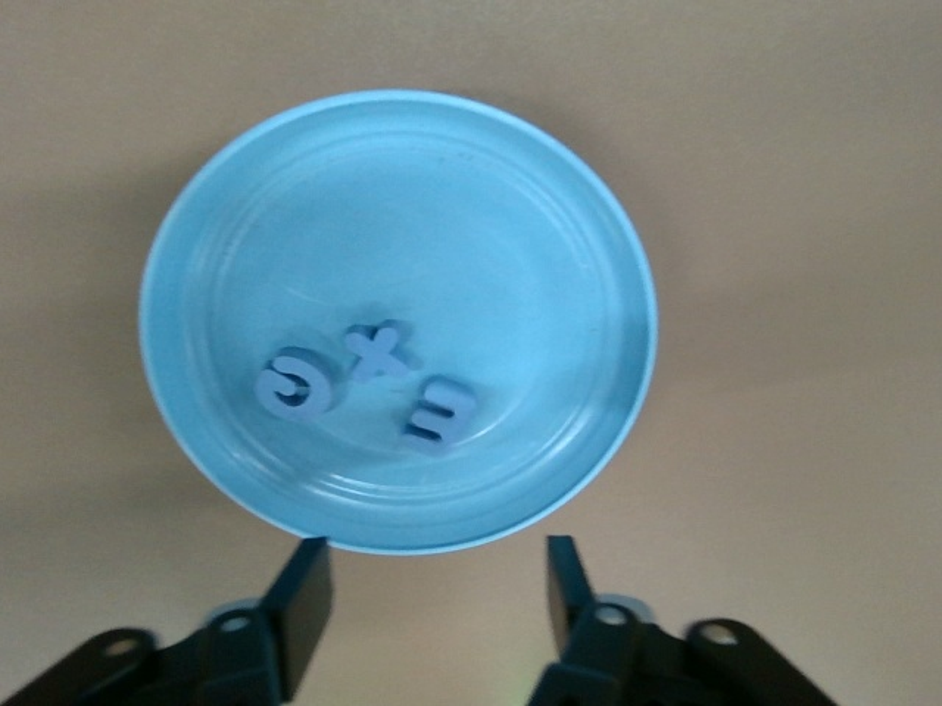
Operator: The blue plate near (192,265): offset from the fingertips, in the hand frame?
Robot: The move is 0.092 meters left, 0.087 meters up and 0.054 meters forward.
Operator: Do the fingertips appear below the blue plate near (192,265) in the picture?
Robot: Yes.
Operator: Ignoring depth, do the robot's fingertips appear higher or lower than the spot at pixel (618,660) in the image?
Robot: The robot's fingertips are higher in the image.
